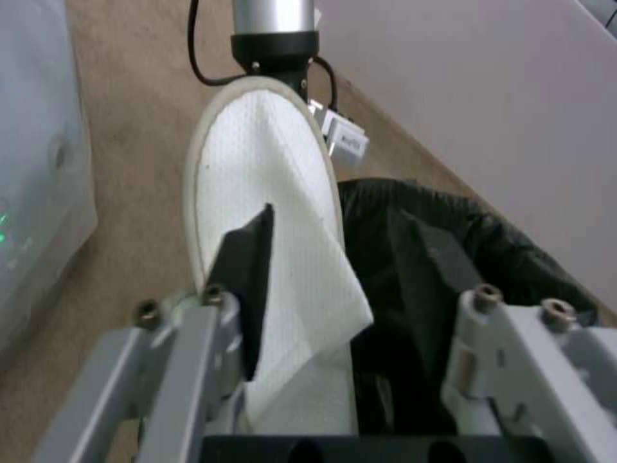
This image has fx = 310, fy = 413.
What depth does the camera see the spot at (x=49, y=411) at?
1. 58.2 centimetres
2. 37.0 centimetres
2.
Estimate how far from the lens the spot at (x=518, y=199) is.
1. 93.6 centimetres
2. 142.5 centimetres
1.
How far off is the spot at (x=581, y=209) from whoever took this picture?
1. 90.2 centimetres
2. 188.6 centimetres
1.
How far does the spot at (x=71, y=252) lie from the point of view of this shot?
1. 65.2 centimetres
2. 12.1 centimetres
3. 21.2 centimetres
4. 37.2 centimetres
4.
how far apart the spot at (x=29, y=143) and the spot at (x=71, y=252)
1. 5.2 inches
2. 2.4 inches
1.
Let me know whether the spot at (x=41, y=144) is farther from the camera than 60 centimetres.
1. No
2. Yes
1.
